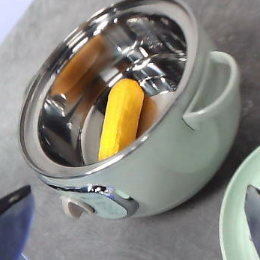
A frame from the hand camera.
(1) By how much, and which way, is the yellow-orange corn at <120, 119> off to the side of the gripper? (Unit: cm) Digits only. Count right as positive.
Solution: -2.1
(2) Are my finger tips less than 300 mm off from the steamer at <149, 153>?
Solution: Yep.
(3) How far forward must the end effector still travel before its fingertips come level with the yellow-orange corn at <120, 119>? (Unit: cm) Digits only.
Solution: 25.3
